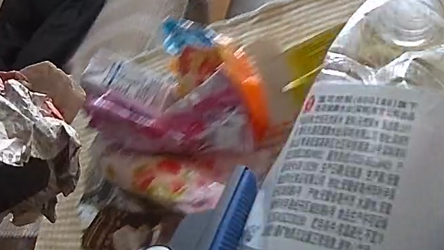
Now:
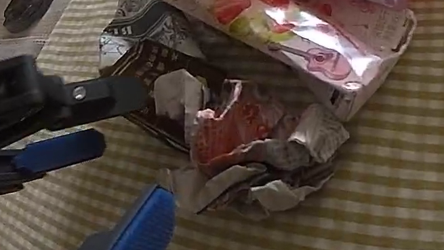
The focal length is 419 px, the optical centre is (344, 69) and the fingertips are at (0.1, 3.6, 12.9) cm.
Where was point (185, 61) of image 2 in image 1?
[131, 217]
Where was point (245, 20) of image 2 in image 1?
[154, 187]
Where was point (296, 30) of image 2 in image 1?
[185, 187]
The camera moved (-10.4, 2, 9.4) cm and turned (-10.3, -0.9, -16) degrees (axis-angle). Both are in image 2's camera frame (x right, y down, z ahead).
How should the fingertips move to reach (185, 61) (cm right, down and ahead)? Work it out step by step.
Match in image 1: (131, 217)
Lens distortion: too large to triangulate
Depth ≈ 22.8 cm
Right of the camera ≈ -9.1 cm
Down from the camera ≈ -0.4 cm
From the fingertips = (right, down, depth) - fingertips = (-9.1, -0.4, 22.8) - (0.1, 3.6, 12.9) = (-9.2, -4.0, 9.9) cm
If I closed now, would that point be between the fingertips? no
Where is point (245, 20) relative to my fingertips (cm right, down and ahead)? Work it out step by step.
Match in image 1: (154, 187)
Lens distortion: too large to triangulate
Depth ≈ 20.4 cm
Right of the camera = (x - centre x) · depth / focal length = (245 - 344) · 20.4 / 419 = -4.8 cm
Down from the camera = (y - centre y) · depth / focal length = (20 - 69) · 20.4 / 419 = -2.4 cm
From the fingertips = (right, down, depth) - fingertips = (-4.8, -2.4, 20.4) - (0.1, 3.6, 12.9) = (-4.9, -6.0, 7.5) cm
If I closed now, would that point be between the fingertips? no
